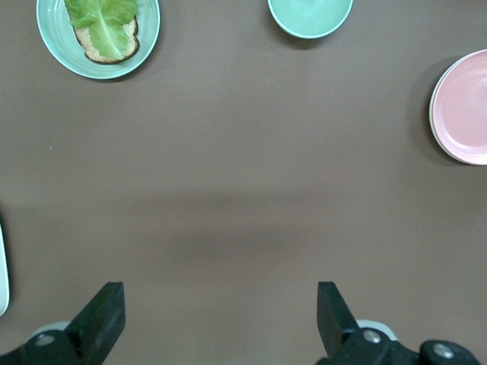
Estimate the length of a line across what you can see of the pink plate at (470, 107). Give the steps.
Real size: about 18.9 cm
Edges: (470, 54), (470, 163)
Size in pixels = 163 - 54 = 109 px
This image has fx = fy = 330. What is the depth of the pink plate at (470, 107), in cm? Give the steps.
Depth = focal length * real size / size in pixels = 330 * 18.9 / 109 = 57.2 cm
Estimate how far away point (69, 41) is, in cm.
54.7
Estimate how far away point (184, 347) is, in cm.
64.5
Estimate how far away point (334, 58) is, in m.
0.572
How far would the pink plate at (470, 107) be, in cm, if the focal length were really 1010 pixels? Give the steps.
Depth = focal length * real size / size in pixels = 1010 * 18.9 / 109 = 175.1 cm
